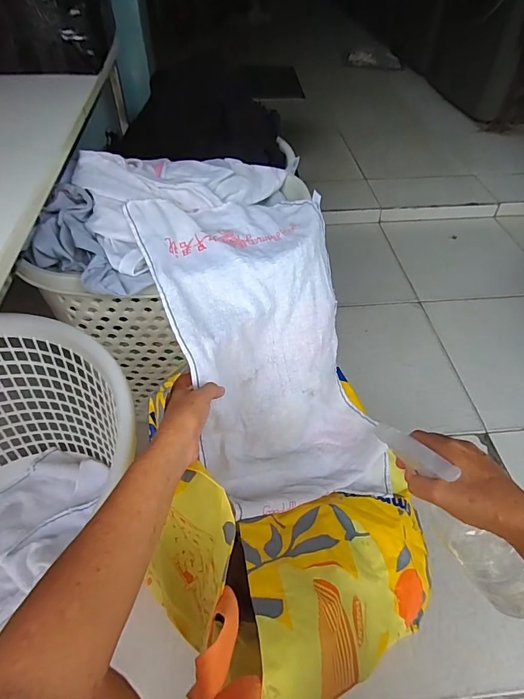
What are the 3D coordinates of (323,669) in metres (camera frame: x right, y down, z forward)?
(0.053, 0.278, 0.356)

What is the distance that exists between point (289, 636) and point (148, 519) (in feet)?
0.508

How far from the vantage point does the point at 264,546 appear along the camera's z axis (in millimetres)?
463

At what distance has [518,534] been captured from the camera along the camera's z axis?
11.98 inches

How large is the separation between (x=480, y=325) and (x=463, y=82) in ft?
4.482

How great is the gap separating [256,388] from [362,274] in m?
0.704

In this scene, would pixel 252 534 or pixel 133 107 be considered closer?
pixel 252 534

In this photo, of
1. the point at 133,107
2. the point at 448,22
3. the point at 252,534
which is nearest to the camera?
the point at 252,534

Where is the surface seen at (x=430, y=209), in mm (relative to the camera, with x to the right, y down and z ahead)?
(536, -445, 1306)

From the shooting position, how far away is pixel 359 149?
1549 mm

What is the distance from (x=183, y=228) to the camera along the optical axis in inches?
22.65

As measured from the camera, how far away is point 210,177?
64.1cm

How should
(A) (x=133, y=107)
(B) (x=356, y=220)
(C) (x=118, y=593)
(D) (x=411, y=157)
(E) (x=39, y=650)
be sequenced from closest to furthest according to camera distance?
1. (E) (x=39, y=650)
2. (C) (x=118, y=593)
3. (A) (x=133, y=107)
4. (B) (x=356, y=220)
5. (D) (x=411, y=157)

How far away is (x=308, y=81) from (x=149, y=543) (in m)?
2.399

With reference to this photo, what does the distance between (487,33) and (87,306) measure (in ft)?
6.135

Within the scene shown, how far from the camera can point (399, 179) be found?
4.711 ft

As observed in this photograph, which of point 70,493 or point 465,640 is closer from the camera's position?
point 465,640

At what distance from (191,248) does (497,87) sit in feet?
5.574

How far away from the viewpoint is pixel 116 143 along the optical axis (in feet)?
2.994

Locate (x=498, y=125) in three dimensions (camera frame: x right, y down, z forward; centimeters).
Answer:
(96.1, -90.8, 167.1)

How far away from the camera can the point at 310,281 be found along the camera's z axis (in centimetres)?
57.6

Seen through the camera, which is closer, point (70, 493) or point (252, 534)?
point (252, 534)

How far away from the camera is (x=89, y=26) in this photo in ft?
2.340
